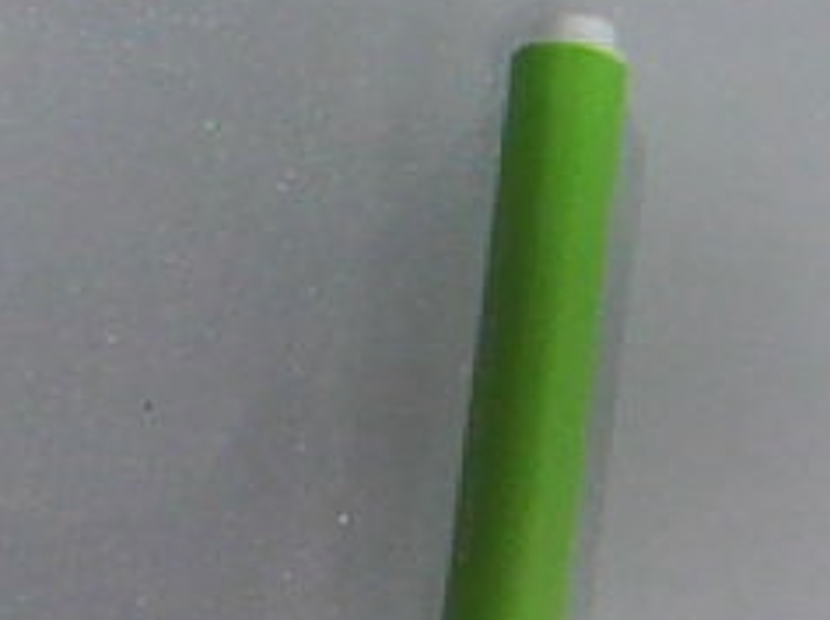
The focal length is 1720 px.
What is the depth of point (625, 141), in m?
0.24
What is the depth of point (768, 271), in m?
0.23
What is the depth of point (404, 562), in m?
0.23
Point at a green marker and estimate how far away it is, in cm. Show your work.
Pixel: (509, 586)
Endpoints: (458, 521), (576, 536)
Apparent size = √((576 − 458)² + (536 − 521)²) = 119 px
Actual size ≈ 1.6 cm
Distance from the camera = focal length × actual size ÷ apparent size = 1720 × 1.6 ÷ 119 = 23.1 cm
